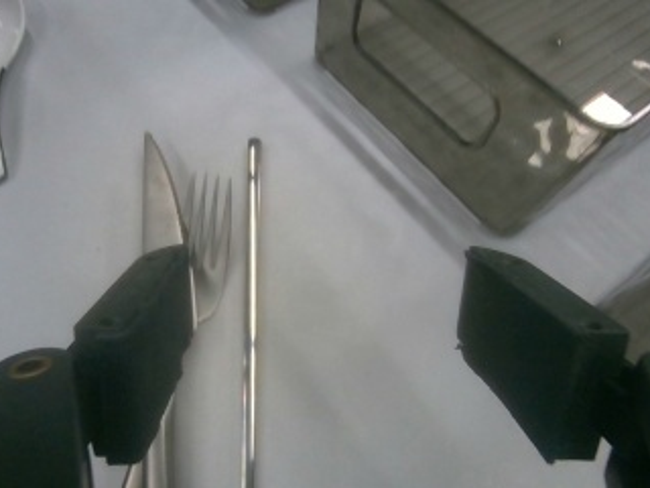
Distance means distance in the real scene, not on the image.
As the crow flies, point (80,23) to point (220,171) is 14.3 centimetres.
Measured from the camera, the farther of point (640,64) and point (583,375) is point (640,64).
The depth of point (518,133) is 16.9 centimetres.
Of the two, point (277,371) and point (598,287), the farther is point (598,287).
